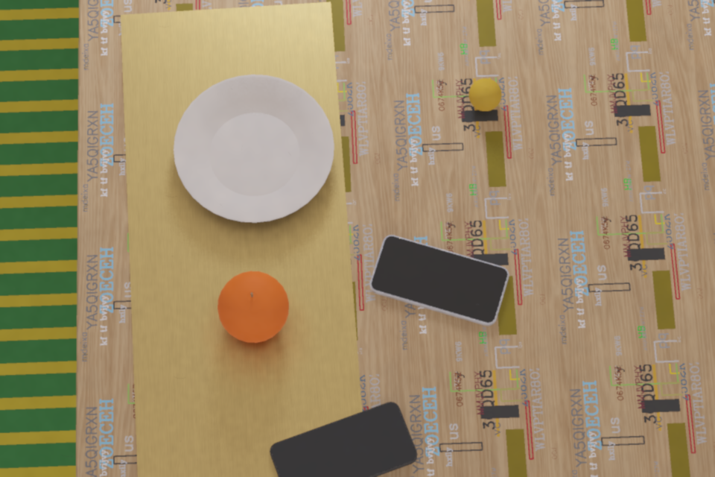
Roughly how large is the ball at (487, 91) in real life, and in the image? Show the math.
Actual size ~ 3.8 cm
Opposite edges: (473, 106), (496, 83)
Size in pixels = sqrt((496 - 473)**2 + (106 - 83)**2) = 33 px
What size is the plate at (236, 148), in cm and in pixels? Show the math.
Actual size ~ 19.0 cm
Opposite edges: (173, 148), (333, 148)
Size in pixels = 333 - 173 = 160 px
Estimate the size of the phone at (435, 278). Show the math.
Actual size ~ 15.4 cm
Opposite edges: (376, 261), (502, 298)
Size in pixels = sqrt((502 - 376)**2 + (298 - 261)**2) = 131 px
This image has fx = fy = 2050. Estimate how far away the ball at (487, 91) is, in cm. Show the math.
Depth = focal length * actual size / size in pixels = 2050 * 3.8 / 33 = 236.1 cm
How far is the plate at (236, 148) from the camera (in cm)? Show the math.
Depth = focal length * actual size / size in pixels = 2050 * 19.0 / 160 = 243.4 cm
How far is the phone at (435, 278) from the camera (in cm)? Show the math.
Depth = focal length * actual size / size in pixels = 2050 * 15.4 / 131 = 241.0 cm
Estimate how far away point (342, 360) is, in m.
2.371
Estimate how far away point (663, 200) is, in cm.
244.6
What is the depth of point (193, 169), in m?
2.436
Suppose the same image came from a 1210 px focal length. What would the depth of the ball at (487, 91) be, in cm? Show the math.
Depth = focal length * actual size / size in pixels = 1210 * 3.8 / 33 = 139.3 cm
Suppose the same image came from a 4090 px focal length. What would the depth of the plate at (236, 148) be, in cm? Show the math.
Depth = focal length * actual size / size in pixels = 4090 * 19.0 / 160 = 485.7 cm
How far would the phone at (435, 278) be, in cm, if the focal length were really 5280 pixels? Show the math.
Depth = focal length * actual size / size in pixels = 5280 * 15.4 / 131 = 620.7 cm
